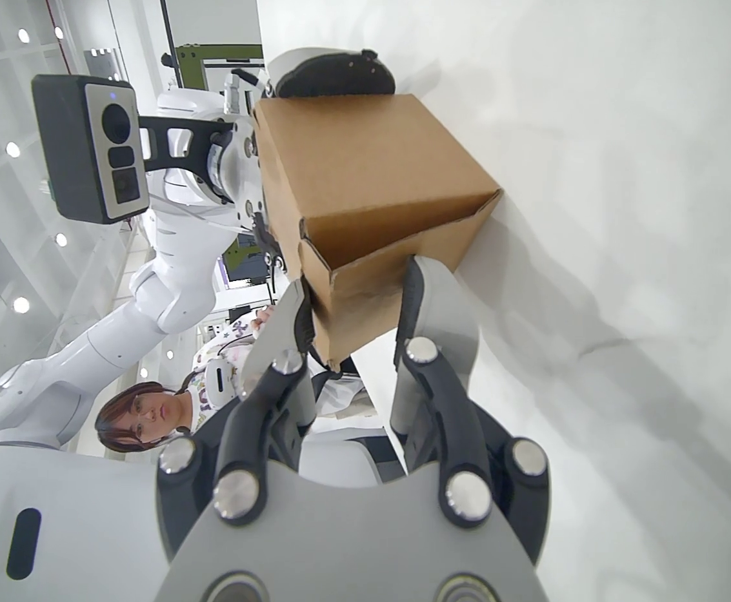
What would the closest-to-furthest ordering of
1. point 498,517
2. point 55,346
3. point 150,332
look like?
point 498,517 < point 150,332 < point 55,346

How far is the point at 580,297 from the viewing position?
3.75 inches

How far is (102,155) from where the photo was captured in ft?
0.45

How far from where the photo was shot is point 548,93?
0.09 metres

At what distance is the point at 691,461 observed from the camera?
0.246 feet

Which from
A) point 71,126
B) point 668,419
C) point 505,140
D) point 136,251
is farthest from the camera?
point 136,251

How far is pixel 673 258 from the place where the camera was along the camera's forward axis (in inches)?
2.68

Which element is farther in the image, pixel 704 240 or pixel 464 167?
pixel 464 167

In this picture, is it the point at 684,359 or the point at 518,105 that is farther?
the point at 518,105

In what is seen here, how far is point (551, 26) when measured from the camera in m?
0.08

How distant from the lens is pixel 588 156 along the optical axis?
3.14 inches

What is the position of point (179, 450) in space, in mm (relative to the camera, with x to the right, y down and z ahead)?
(-42, 33, 70)

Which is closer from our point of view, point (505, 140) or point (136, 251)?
point (505, 140)

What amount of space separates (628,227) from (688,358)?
0.119ft

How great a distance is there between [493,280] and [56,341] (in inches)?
240.29

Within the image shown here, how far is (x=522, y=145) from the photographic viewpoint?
3.89 inches

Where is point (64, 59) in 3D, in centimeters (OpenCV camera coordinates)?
(-488.0, -385.7, 424.7)

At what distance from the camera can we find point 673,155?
6.1cm

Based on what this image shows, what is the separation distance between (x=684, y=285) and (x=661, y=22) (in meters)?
0.06

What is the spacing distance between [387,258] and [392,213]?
0.62 inches

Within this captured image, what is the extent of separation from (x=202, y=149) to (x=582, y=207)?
8.48 inches

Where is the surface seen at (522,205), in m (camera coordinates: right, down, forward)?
(0.057, -0.035, 0.106)

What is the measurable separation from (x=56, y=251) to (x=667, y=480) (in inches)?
254.72
